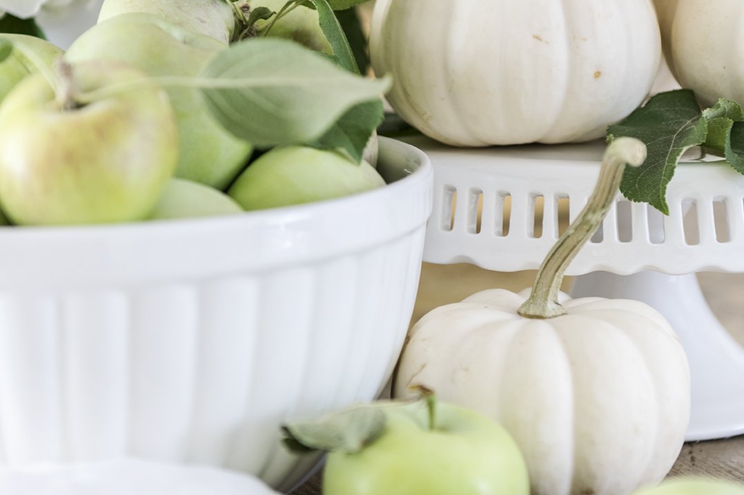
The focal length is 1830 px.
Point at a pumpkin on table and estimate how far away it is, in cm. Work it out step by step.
Position in the image: (563, 374)
Opposite edges: (511, 292), (633, 489)
Span in pixels = sqrt((633 - 511)**2 + (489 - 292)**2) = 232 px
Actual span ~ 8.0 cm
Distance = focal length * actual span / span in pixels = 1830 * 8.0 / 232 = 63.1 cm
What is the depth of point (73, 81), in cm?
55.4
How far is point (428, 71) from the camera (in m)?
0.72
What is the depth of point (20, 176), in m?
0.55
